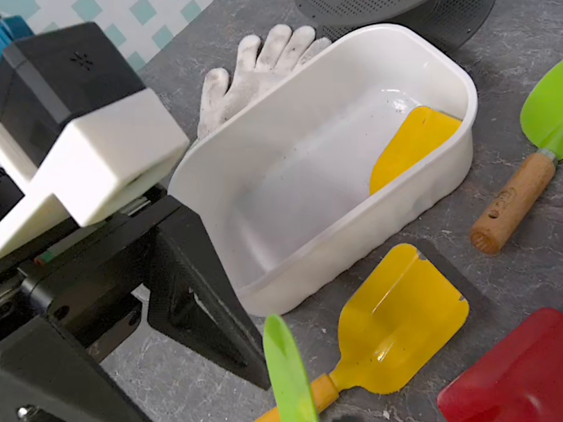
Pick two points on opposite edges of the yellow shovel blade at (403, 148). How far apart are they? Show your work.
Real size ≈ 7.7 cm
Opposite edges: (370, 178), (444, 113)
Size in pixels = √((444 - 370)² + (178 - 113)²) = 98 px
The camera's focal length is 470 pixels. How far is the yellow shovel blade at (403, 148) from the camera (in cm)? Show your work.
Distance = focal length · real size / size in pixels = 470 · 7.7 / 98 = 36.9 cm
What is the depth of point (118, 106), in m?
0.135
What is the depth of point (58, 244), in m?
0.179
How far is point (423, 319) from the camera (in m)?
0.310
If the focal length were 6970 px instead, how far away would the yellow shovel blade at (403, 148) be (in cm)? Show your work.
Distance = focal length · real size / size in pixels = 6970 · 7.7 / 98 = 547.6 cm
